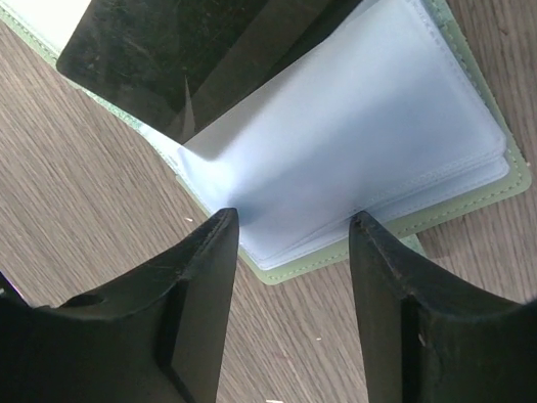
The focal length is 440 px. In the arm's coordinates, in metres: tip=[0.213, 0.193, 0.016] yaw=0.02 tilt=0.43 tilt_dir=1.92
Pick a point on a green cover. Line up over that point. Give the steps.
Green cover: pixel (501, 188)
Spot straight below the gripper: (291, 217)
Offset right in the image ≈ 0.066 m
Offset up in the image ≈ 0.014 m
Image right, in the arm's axes = (cos(yaw), sin(yaw)) = (cos(0.02), sin(0.02)) = (1.000, 0.020)
Image up, in the arm's axes = (-sin(yaw), cos(yaw)) = (-0.020, 1.000)
Move = offset right · image right + offset up · image up = 0.066 · (1.000, 0.020) + 0.014 · (-0.020, 1.000) = (0.066, 0.015) m
Goal = tip + move = (0.213, 0.193) + (0.066, 0.015) = (0.279, 0.208) m
Distance to move = √(0.066² + 0.015²) = 0.068 m
Lined up to begin with (within 0.02 m)? 0.068 ≥ 0.02, so no
